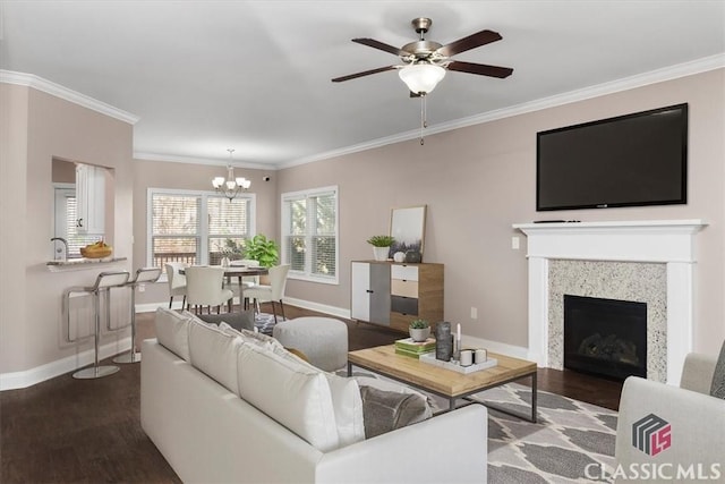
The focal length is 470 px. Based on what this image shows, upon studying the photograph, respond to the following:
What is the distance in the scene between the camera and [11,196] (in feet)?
13.1

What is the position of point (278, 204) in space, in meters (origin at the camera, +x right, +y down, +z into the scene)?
(-1.61, -0.71, 9.02)

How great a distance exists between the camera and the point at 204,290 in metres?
5.91

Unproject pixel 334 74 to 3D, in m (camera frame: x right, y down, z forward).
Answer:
(-0.23, -1.40, 3.96)

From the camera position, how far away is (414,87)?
9.70ft

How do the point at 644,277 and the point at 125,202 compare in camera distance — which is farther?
the point at 125,202

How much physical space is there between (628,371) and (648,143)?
1.95 metres

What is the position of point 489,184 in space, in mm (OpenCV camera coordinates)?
(1409, -639, 5242)

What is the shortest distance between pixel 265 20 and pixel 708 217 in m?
3.55

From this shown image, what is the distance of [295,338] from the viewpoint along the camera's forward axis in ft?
13.4

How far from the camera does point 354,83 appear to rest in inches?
165

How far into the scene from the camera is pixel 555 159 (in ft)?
15.2

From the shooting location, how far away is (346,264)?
745 centimetres

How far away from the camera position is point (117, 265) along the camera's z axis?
5199 mm

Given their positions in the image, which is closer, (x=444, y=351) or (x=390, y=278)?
(x=444, y=351)

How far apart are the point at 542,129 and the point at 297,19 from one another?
2.85 metres

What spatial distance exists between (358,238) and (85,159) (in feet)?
12.3

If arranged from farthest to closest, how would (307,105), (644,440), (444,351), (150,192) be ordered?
(150,192) > (307,105) > (444,351) > (644,440)

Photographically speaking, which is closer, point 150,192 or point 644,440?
point 644,440

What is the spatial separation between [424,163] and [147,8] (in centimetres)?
386

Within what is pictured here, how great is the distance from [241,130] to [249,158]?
2.15m

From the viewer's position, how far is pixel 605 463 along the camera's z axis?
8.62 ft

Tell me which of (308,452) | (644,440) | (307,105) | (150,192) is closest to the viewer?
(308,452)
